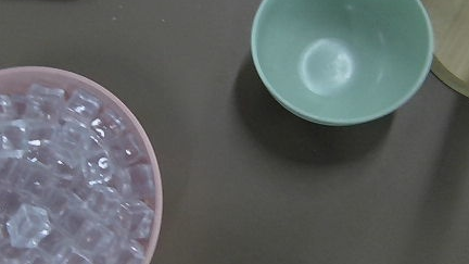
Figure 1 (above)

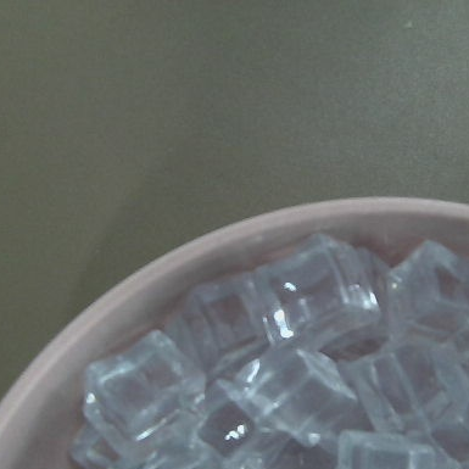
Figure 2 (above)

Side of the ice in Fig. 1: left.
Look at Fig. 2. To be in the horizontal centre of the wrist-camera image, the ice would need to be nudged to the right.
